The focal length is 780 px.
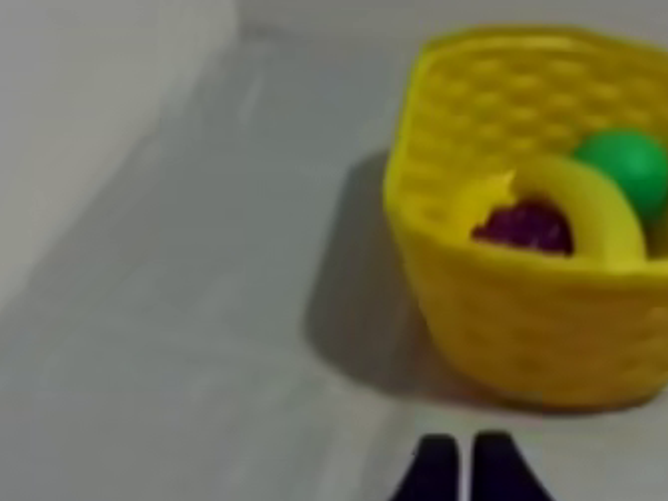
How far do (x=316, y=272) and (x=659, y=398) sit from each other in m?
0.222

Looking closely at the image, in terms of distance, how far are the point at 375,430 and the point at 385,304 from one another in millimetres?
93

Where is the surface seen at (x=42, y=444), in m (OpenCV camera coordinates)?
(-0.167, 0.107, 0.404)

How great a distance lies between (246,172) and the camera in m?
0.588

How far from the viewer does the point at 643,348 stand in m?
0.332

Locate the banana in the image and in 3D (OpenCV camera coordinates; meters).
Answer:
(585,200), at (0.133, -0.027, 0.395)

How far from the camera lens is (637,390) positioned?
0.358m

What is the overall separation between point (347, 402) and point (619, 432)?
14.1 cm

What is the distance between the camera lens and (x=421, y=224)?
0.327m

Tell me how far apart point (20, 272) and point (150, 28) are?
233 mm

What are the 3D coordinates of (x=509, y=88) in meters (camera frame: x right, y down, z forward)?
(0.116, -0.109, 0.500)

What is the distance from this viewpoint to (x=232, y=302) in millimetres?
474

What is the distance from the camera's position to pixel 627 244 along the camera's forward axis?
0.370 meters

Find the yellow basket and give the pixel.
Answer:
(575, 330)

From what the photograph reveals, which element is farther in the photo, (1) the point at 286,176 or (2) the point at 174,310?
(1) the point at 286,176

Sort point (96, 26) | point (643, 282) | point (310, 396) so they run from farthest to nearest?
point (96, 26) > point (310, 396) > point (643, 282)

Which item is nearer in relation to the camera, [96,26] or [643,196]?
[643,196]

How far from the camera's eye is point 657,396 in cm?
37.3

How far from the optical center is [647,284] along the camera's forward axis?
0.301 metres
